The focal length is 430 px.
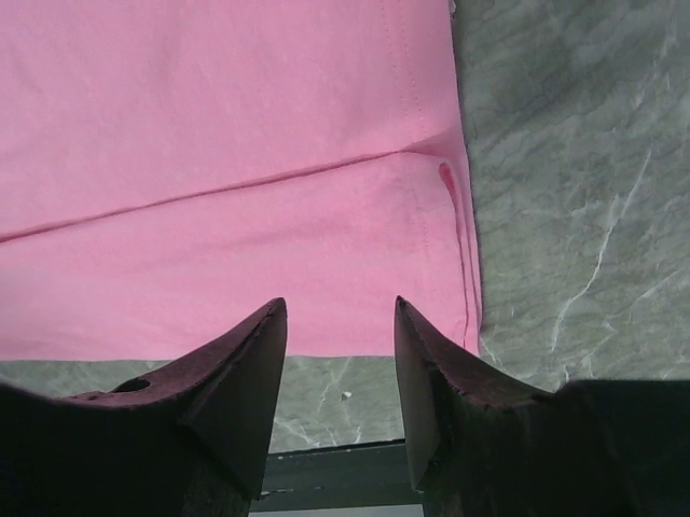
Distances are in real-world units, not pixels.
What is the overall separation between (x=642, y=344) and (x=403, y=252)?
5.93 inches

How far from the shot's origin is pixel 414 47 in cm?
15.8

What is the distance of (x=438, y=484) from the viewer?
0.070m

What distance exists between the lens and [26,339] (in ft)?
1.136

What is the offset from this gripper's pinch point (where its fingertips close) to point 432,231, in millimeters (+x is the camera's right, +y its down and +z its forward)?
(44, -31, 59)

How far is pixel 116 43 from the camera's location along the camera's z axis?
0.175 meters

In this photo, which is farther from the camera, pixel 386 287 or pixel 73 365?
pixel 73 365

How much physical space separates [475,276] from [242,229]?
12.9 cm

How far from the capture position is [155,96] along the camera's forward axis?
0.188 m

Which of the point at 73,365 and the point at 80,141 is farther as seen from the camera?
the point at 73,365

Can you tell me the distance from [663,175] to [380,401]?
0.234 metres

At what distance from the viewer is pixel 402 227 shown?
0.210 m

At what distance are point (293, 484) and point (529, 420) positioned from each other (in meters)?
0.471

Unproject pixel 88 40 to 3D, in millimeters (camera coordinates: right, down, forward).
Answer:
(-111, -91, 176)

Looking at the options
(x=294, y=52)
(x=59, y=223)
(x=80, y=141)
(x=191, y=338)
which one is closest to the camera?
(x=294, y=52)

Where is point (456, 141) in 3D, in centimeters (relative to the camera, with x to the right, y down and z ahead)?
(4.3, -4.9, 17.9)

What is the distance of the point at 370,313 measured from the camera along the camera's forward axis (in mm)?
259

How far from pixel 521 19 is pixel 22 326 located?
39.7cm

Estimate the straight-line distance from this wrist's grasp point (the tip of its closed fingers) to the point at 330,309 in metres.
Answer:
0.114

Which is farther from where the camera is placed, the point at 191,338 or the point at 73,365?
the point at 73,365

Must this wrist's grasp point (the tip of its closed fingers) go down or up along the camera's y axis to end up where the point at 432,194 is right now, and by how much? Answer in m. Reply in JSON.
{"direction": "up", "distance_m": 0.047}

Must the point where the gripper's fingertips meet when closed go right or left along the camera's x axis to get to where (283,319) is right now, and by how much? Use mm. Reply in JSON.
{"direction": "left", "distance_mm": 18}

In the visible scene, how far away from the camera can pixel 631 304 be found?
22.3 centimetres

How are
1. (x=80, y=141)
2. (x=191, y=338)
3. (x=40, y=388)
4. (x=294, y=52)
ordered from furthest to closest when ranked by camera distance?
(x=40, y=388) > (x=191, y=338) > (x=80, y=141) > (x=294, y=52)

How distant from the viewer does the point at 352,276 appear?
0.790ft

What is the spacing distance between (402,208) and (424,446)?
13.2cm

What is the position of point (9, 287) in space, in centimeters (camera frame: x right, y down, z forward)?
(-24.7, 2.2, 30.1)
